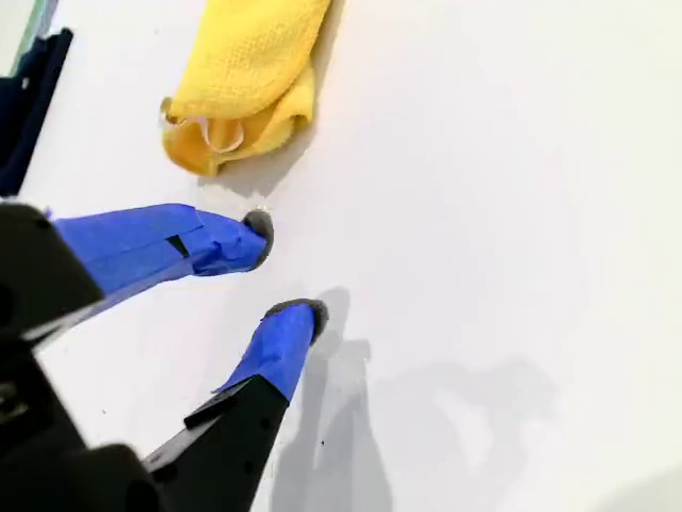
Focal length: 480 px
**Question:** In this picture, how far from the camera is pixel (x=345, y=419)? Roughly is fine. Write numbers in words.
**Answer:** sixteen centimetres

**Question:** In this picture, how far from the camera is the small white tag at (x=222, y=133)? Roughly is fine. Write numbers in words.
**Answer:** twenty-two centimetres

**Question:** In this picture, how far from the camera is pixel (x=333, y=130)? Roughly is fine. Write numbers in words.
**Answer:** twenty centimetres

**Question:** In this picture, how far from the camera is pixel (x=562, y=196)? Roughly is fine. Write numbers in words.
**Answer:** thirteen centimetres

